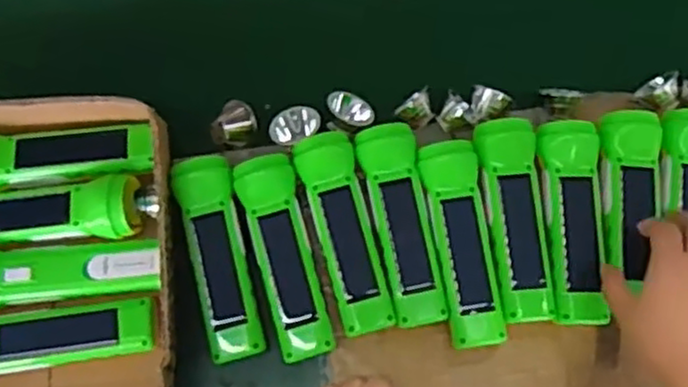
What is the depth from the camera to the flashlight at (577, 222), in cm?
58.8
